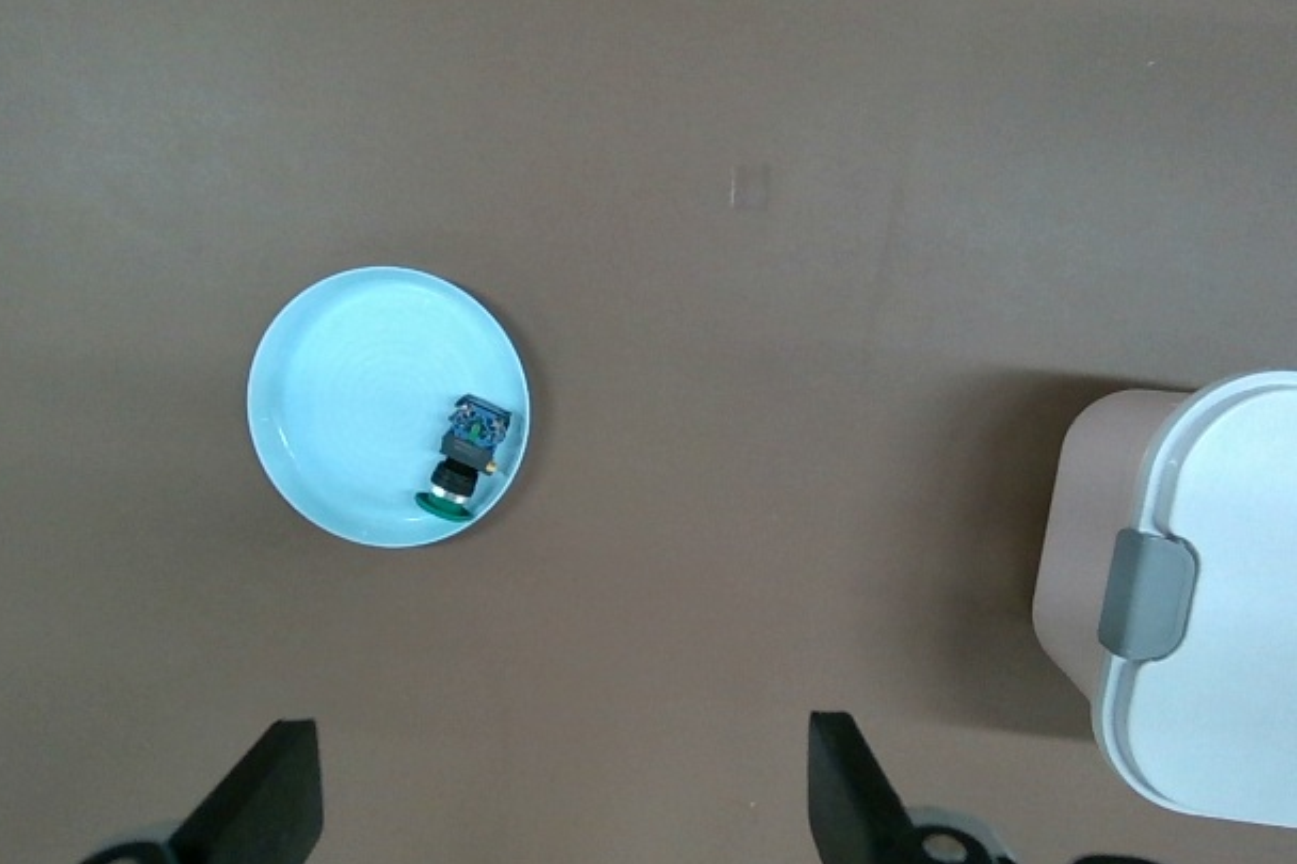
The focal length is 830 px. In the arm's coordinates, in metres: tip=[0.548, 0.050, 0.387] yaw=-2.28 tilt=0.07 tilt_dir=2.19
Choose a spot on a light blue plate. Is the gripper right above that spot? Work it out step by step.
Light blue plate: at (365, 363)
Going straight down, the gripper lands at: (615, 418)
Error right in the image ≈ -0.164 m
Error up in the image ≈ 0.041 m
Image right, in the arm's axes = (cos(yaw), sin(yaw)) = (cos(-2.28), sin(-2.28)) = (-0.651, -0.759)
Image up, in the arm's axes = (-sin(yaw), cos(yaw)) = (0.759, -0.651)
Move = error right × image right + error up × image up = -0.164 × (-0.651, -0.759) + 0.041 × (0.759, -0.651) = (0.138, 0.098) m
Target = tip + move = (0.548, 0.050) + (0.138, 0.098) = (0.686, 0.148) m
Distance to move = √(0.138² + 0.098²) = 0.169 m
Lined up (within 0.02 m)? 0.169 ≥ 0.02, so no
